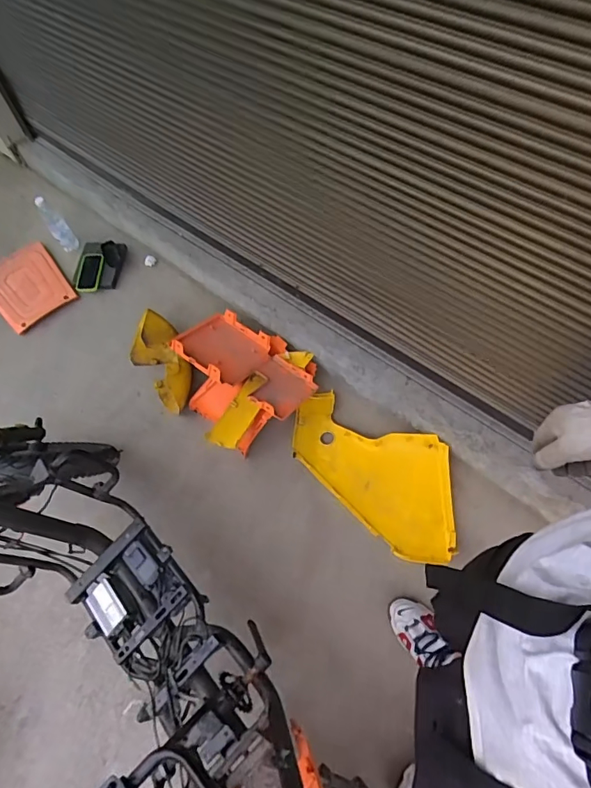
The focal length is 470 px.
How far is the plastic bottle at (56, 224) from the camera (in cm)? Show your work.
Edge pixels: (36, 196), (74, 251)
True size ~ 23.5 cm
Size in pixels = sqrt((74 - 36)**2 + (251 - 196)**2) = 67 px
Depth = focal length * true size / size in pixels = 470 * 23.5 / 67 = 164.9 cm
